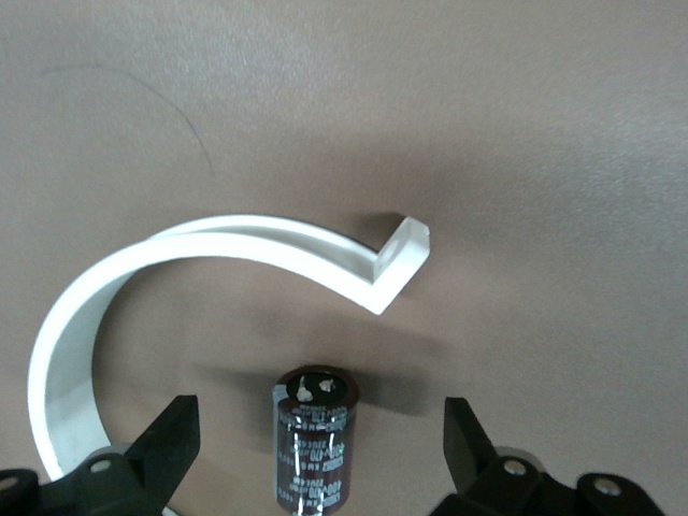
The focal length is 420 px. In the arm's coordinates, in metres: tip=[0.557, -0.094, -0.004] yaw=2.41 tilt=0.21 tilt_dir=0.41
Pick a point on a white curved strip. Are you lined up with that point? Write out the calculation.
White curved strip: pixel (215, 242)
Where the gripper would land: (321, 420)
Error right in the image ≈ -0.025 m
Error up in the image ≈ 0.077 m
Image right, in the arm's axes = (cos(yaw), sin(yaw)) = (cos(2.41), sin(2.41)) = (-0.744, 0.668)
Image up, in the arm's axes = (-sin(yaw), cos(yaw)) = (-0.668, -0.744)
Move = error right * image right + error up * image up = -0.025 * (-0.744, 0.668) + 0.077 * (-0.668, -0.744) = (-0.033, -0.074) m
Target = tip + move = (0.557, -0.094) + (-0.033, -0.074) = (0.524, -0.168) m
Distance to move = sqrt((-0.033)^2 + (-0.074)^2) = 0.081 m
Lined up (within 0.02 m)? 0.081 >= 0.02, so no
